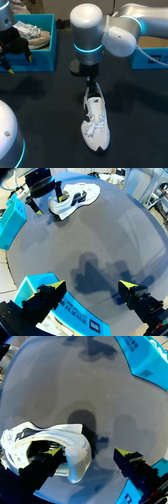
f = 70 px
- Give me the depth of the white shoe at <74, 196>. Answer in a sentence.
- I'd estimate 239 millimetres.
- I need to know which is nearer the camera, the point at <57, 195> or the point at <91, 198>. Answer in a sentence.
- Pretty sure it's the point at <57, 195>.
- Compared with the point at <117, 291>, is the point at <86, 196> closer to the camera? True or false?
- false
- Find the depth of the point at <82, 293>. Tell me briefly.
- Somewhere near 252 millimetres.
- Distance of the point at <70, 219> from the lens? Answer in a sentence.
- I'd say 312 millimetres.
- Work out how far the point at <118, 234> is from the camera's viewpoint. Answer in a sentence.
- It's roughly 276 millimetres from the lens.
- How far is it from the white shoe at <74, 196> over to the point at <86, 196>? Tell me briefly.
- Approximately 70 millimetres.
